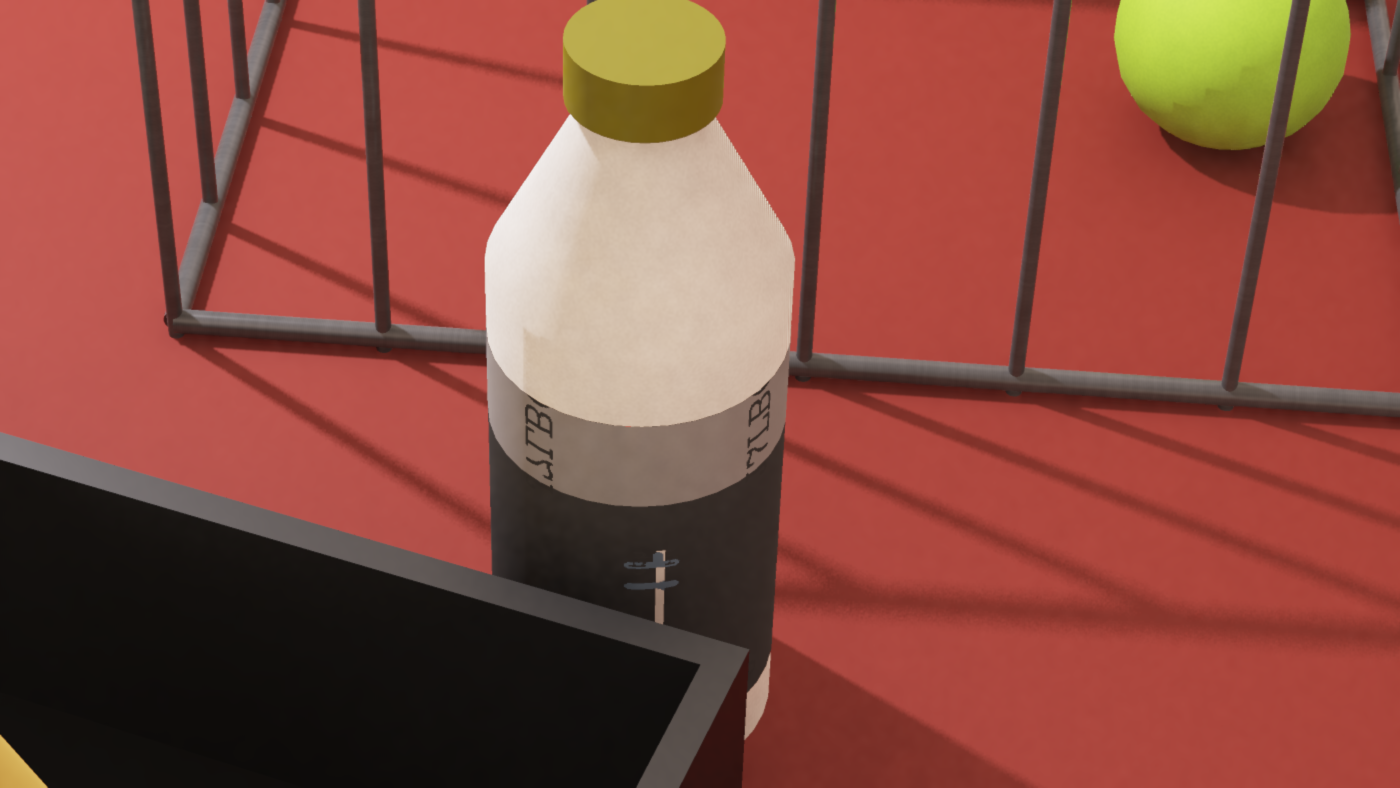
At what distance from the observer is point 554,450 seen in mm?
602

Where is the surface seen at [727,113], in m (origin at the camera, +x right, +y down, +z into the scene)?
(0.007, -0.077, 0.842)

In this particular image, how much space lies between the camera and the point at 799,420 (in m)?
0.748

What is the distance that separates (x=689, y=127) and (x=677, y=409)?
0.057m

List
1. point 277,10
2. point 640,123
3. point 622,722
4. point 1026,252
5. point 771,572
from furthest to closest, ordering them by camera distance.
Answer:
point 277,10, point 1026,252, point 771,572, point 622,722, point 640,123

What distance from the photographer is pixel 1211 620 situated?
700 mm

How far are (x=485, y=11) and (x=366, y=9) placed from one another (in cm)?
18.2

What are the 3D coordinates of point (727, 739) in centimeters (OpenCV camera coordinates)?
(0.5, 6.6, 58.7)

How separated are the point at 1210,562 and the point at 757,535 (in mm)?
137

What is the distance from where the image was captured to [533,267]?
23.02 inches

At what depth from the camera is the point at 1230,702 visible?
68.1 centimetres

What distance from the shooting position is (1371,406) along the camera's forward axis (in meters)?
0.749

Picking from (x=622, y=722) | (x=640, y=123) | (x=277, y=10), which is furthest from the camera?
(x=277, y=10)

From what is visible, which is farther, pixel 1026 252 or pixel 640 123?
pixel 1026 252

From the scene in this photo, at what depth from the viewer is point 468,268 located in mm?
788

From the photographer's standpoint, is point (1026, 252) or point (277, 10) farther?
point (277, 10)

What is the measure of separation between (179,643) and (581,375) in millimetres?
113

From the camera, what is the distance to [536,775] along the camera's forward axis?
2.035 ft

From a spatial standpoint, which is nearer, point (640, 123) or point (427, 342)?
point (640, 123)

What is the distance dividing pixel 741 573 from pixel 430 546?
0.107 m

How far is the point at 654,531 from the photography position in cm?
61.0

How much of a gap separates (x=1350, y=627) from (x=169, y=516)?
0.269m

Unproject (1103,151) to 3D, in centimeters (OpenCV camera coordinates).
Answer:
(10.9, -6.6, 83.3)
